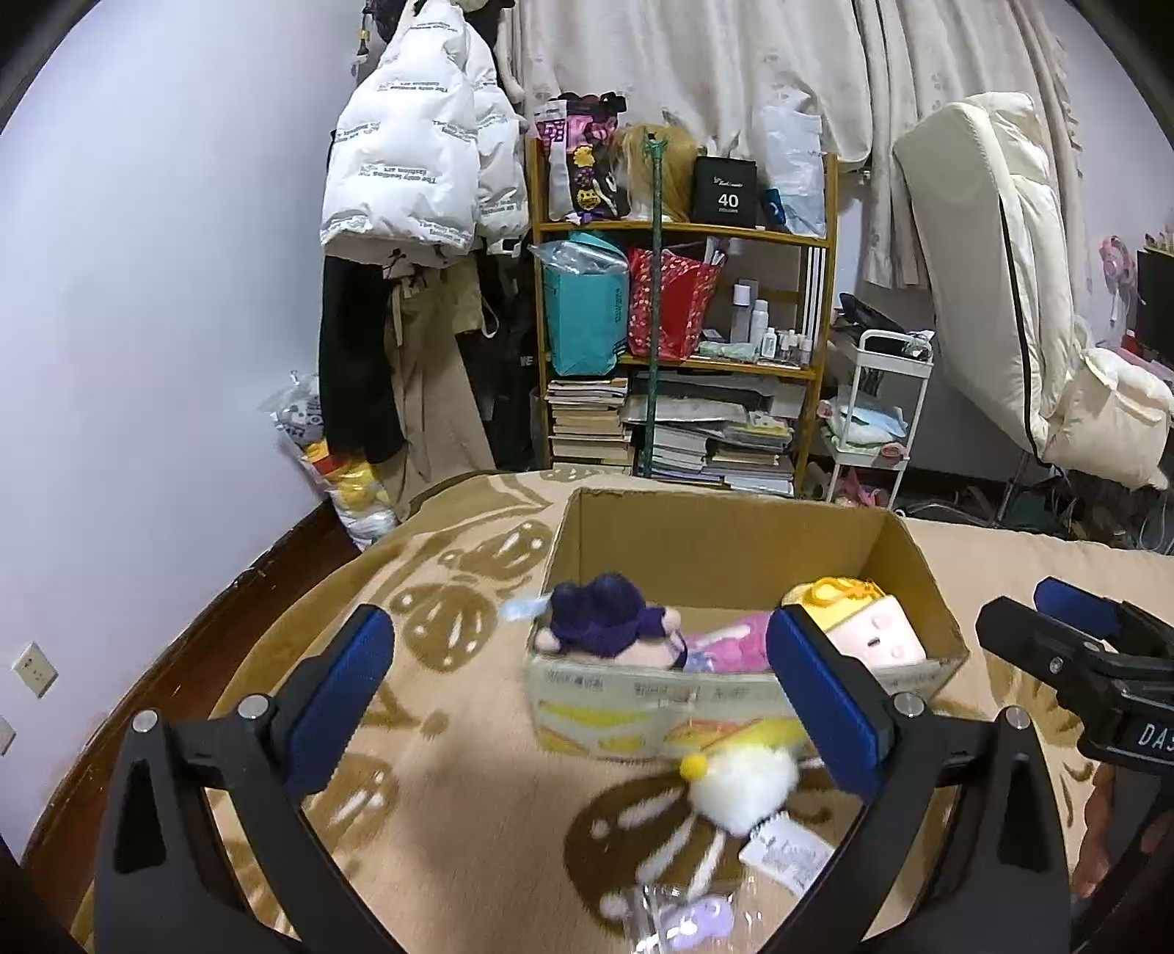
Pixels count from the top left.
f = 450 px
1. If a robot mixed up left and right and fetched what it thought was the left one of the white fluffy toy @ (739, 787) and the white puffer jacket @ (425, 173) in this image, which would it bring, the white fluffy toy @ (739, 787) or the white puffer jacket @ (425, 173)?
the white fluffy toy
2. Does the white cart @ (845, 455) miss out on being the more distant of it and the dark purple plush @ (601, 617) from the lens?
no
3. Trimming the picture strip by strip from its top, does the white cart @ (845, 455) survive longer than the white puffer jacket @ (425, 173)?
yes
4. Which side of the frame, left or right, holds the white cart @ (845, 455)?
right
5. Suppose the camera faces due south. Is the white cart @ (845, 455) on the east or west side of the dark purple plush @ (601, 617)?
west
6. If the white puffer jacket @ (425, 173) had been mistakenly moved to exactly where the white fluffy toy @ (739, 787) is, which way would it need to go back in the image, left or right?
left
